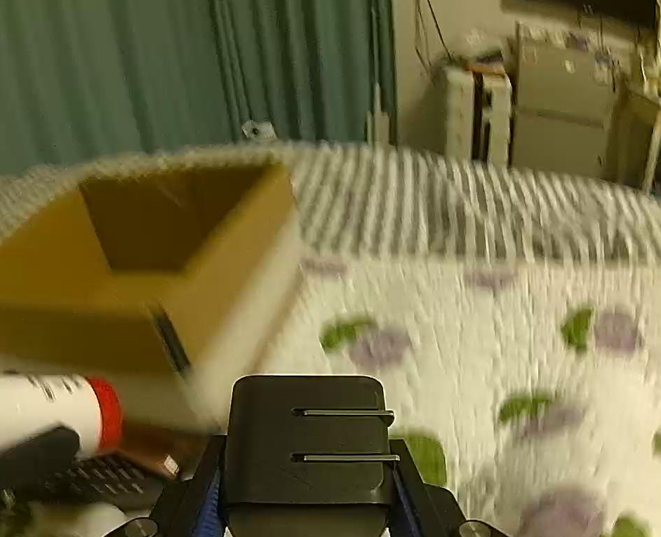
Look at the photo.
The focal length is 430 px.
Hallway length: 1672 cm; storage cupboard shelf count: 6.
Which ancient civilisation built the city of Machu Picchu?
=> The Inca civilisation.
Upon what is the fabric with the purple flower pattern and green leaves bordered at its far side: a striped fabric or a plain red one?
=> A striped fabric.
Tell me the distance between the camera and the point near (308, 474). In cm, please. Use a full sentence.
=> The z-distance from the camera to the point near (308, 474) is 9.0 centimeters.
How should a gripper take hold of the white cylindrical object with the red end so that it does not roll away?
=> Grasp it gently around its middle.
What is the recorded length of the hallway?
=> 1672 cm
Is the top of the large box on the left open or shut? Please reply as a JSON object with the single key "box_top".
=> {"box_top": "open"}
